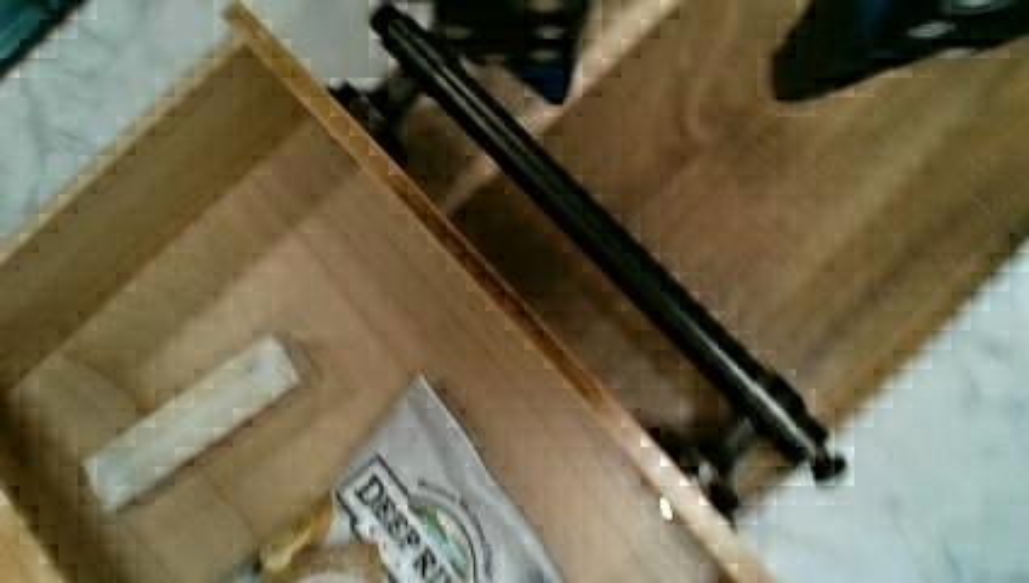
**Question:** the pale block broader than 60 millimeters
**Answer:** No.

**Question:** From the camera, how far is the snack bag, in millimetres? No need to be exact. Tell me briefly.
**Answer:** Around 358 millimeters.

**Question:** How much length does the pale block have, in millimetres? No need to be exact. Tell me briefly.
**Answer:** It comes to about 119 millimeters.

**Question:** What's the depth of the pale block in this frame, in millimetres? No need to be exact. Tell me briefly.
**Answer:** The depth is 380 millimeters.

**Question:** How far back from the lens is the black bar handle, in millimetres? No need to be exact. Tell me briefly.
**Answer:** 343 millimeters.

